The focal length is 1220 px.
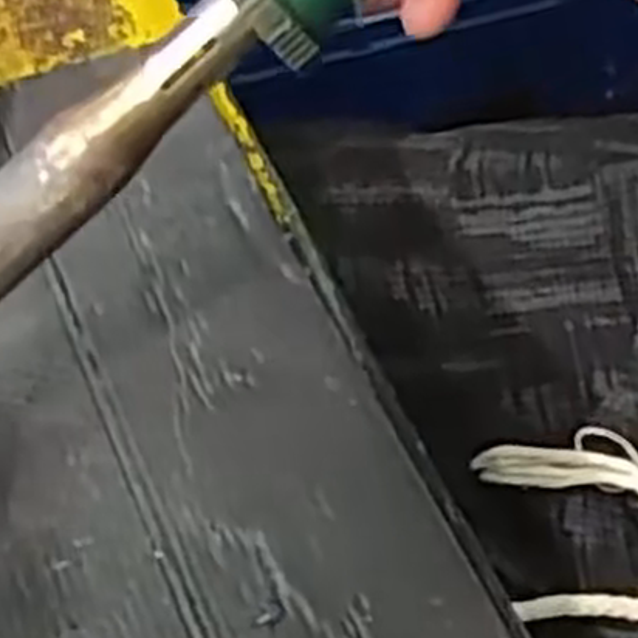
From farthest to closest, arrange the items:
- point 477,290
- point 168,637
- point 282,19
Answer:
point 477,290 > point 168,637 > point 282,19

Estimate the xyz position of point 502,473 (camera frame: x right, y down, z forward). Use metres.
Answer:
(0.058, 0.049, 0.404)

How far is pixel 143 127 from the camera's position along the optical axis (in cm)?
23.9

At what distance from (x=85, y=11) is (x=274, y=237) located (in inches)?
4.55

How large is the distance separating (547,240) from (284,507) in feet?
0.544

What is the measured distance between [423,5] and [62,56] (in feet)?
0.587

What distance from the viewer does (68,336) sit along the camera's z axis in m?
0.327

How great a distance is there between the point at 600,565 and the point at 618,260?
0.335 feet

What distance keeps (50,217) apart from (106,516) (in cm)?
8.9

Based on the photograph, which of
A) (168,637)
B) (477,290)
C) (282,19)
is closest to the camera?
(282,19)

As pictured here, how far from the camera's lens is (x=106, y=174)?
24.1 cm

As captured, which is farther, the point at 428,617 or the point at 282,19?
the point at 428,617

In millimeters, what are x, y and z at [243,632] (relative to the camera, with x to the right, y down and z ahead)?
(-18, 73, 284)

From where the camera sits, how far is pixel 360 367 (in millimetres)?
327

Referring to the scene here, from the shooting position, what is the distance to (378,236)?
1.393ft

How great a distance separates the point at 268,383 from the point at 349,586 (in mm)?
59

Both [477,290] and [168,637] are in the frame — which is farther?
[477,290]

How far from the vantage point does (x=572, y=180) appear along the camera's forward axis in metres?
0.433

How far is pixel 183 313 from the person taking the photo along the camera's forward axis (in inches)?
13.11

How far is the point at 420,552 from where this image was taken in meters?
0.298

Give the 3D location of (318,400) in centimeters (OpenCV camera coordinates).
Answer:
(-0.1, 2.1, 32.0)

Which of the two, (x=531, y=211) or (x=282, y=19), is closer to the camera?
(x=282, y=19)

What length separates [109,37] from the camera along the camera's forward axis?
39.4 centimetres
